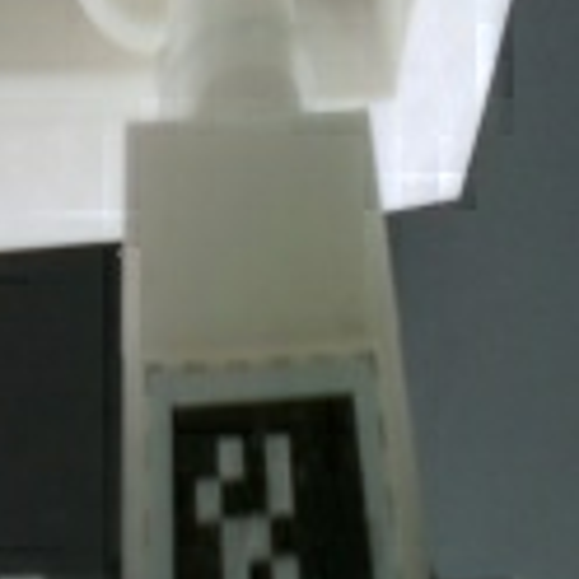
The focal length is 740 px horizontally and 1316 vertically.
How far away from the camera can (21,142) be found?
0.139 meters

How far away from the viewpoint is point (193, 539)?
7.4cm

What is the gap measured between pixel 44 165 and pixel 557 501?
22.1 centimetres

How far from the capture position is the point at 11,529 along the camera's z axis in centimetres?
24.4

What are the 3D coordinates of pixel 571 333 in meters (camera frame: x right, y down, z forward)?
(0.090, 0.008, 0.247)

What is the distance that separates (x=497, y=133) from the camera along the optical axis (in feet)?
0.659

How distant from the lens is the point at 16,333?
20.3 cm

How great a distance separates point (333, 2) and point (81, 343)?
96 millimetres

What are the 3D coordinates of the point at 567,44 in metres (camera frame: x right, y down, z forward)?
(0.069, -0.035, 0.192)

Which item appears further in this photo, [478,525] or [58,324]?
[478,525]

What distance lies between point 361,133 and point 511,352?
172 millimetres

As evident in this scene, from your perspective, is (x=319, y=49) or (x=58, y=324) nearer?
(x=319, y=49)

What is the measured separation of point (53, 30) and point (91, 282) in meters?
0.066

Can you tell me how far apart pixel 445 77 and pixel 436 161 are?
1.3 cm

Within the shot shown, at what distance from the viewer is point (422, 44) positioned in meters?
0.145

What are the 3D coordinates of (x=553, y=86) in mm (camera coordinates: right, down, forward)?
(68, -30, 197)

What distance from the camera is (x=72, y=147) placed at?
0.463ft

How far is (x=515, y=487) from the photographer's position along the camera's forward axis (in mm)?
284

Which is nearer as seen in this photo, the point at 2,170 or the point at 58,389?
the point at 2,170

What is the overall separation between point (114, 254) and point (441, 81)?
9.2 centimetres

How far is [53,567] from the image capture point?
0.844 ft

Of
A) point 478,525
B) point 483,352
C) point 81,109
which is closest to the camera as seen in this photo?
point 81,109

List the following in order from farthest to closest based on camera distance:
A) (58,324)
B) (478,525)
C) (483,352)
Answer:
1. (478,525)
2. (483,352)
3. (58,324)
